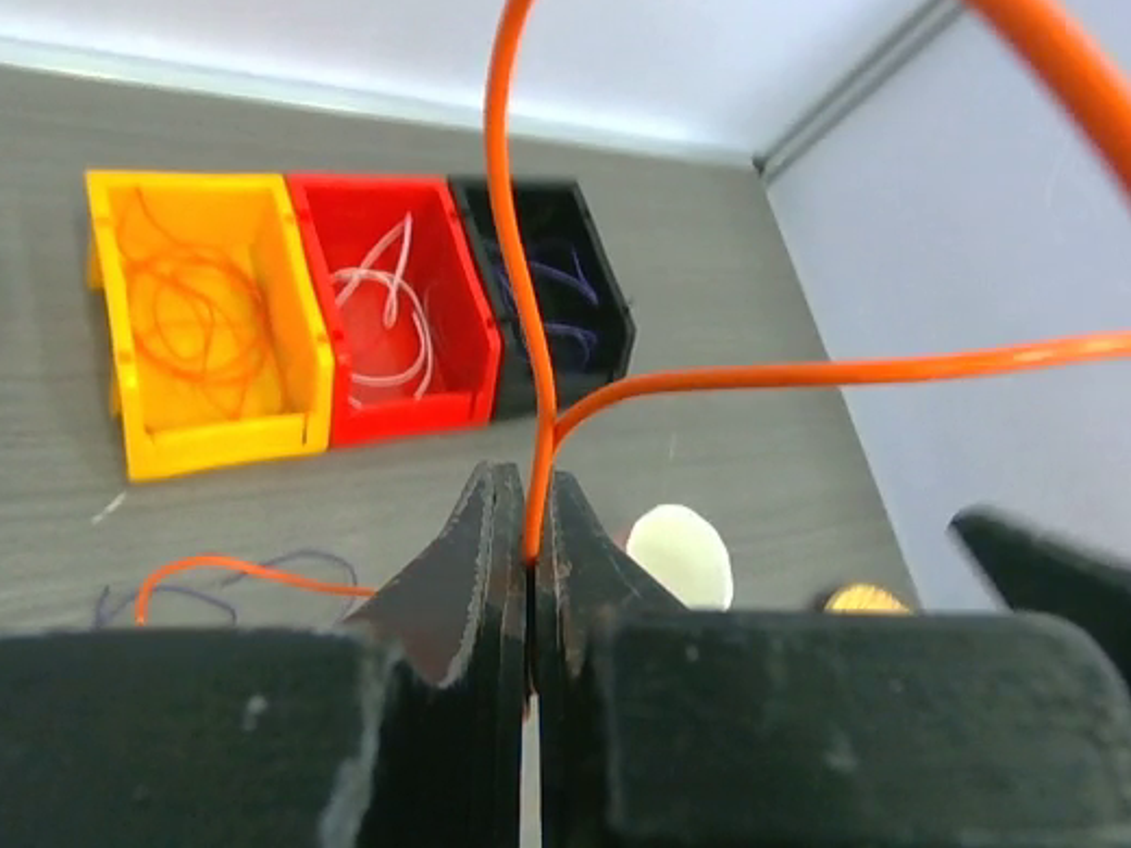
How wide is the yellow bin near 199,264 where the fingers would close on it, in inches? 4.6
